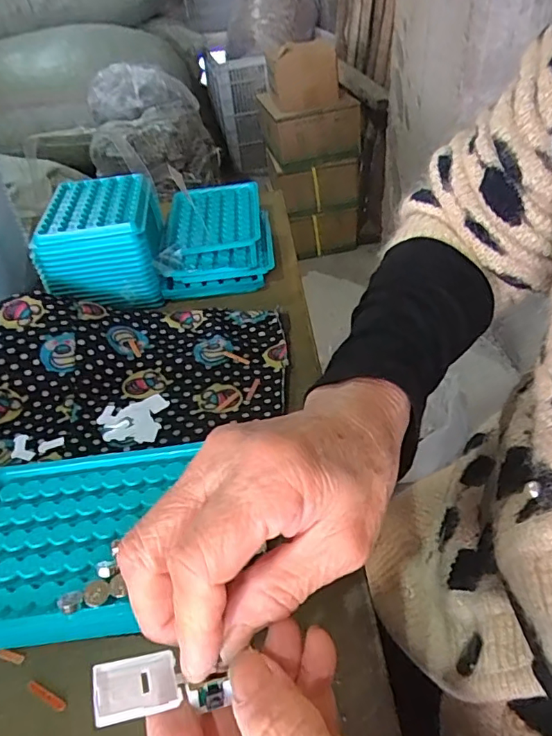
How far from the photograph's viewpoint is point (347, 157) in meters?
1.84

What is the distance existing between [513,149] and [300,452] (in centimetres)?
20.9

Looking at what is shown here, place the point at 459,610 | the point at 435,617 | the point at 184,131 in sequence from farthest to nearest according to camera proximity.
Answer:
the point at 184,131
the point at 435,617
the point at 459,610

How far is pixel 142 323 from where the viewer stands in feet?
1.40

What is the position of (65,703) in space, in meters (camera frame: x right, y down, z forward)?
(-0.096, 0.153, 0.233)

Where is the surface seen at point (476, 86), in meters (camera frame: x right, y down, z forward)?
(0.444, -0.622, 1.132)

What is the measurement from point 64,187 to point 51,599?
389 millimetres

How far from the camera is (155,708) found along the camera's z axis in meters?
0.17

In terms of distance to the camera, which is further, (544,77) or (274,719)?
(544,77)

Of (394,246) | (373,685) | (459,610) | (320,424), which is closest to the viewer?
(320,424)

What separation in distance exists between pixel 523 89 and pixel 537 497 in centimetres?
20.1

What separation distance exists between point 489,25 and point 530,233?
3.476 feet

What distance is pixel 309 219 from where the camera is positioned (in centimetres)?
190.2

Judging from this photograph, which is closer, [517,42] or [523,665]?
[523,665]

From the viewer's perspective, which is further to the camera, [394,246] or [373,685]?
[394,246]

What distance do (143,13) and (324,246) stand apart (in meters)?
1.47

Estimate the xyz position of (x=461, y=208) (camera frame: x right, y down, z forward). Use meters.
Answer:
(0.111, -0.096, 0.308)

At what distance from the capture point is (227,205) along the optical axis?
21.98 inches

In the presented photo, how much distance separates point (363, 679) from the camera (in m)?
0.23

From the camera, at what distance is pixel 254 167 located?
274.3 cm

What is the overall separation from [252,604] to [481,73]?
4.179 feet

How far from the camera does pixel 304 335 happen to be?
16.87 inches

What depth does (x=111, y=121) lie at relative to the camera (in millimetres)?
1663
